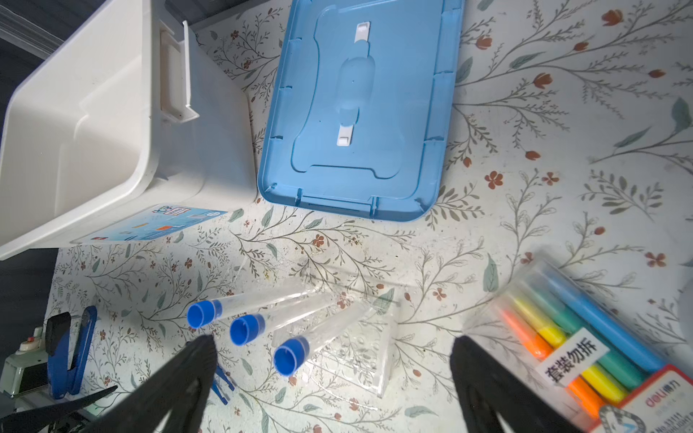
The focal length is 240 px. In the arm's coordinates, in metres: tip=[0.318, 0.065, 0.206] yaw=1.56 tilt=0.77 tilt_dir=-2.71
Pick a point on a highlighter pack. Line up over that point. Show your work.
Highlighter pack: pixel (569, 349)
Going straight down, the gripper lands at: (397, 295)
Gap right in the image: about 0.135 m
Gap up in the image: about -0.032 m
Image right, in the arm's axes = (cos(yaw), sin(yaw)) = (cos(1.56), sin(1.56)) = (0.011, 1.000)
Image up, in the arm's axes = (-sin(yaw), cos(yaw)) = (-1.000, 0.011)
Move = gap right * image right + gap up * image up = 0.135 * (0.011, 1.000) + (-0.032) * (-1.000, 0.011) = (0.033, 0.135) m
New position = tip + move = (0.318, 0.065) + (0.033, 0.135) = (0.351, 0.200) m
Length of the move = sqrt(0.033^2 + 0.135^2) = 0.139 m
Lined up before moving (within 0.02 m)? 0.139 >= 0.02, so no
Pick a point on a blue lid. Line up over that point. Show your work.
Blue lid: pixel (359, 122)
Going straight down, the gripper lands at: (397, 295)
Gap right in the image: about -0.036 m
Gap up in the image: about 0.201 m
Image right, in the arm's axes = (cos(yaw), sin(yaw)) = (cos(1.56), sin(1.56)) = (0.011, 1.000)
Image up, in the arm's axes = (-sin(yaw), cos(yaw)) = (-1.000, 0.011)
Move = gap right * image right + gap up * image up = -0.036 * (0.011, 1.000) + 0.201 * (-1.000, 0.011) = (-0.201, -0.034) m
New position = tip + move = (0.318, 0.065) + (-0.201, -0.034) = (0.117, 0.031) m
Length of the move = sqrt((-0.201)^2 + (-0.034)^2) = 0.204 m
Lined up before moving (within 0.02 m)? 0.204 >= 0.02, so no
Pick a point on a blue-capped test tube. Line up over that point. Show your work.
Blue-capped test tube: pixel (251, 325)
Going straight down, the gripper lands at: (397, 295)
Gap right in the image: about -0.070 m
Gap up in the image: about -0.004 m
Image right, in the arm's axes = (cos(yaw), sin(yaw)) = (cos(1.56), sin(1.56)) = (0.011, 1.000)
Image up, in the arm's axes = (-sin(yaw), cos(yaw)) = (-1.000, 0.011)
Move = gap right * image right + gap up * image up = -0.070 * (0.011, 1.000) + (-0.004) * (-1.000, 0.011) = (0.003, -0.070) m
New position = tip + move = (0.318, 0.065) + (0.003, -0.070) = (0.321, -0.005) m
Length of the move = sqrt(0.003^2 + (-0.070)^2) = 0.070 m
Lined up before moving (within 0.02 m)? 0.070 >= 0.02, so no
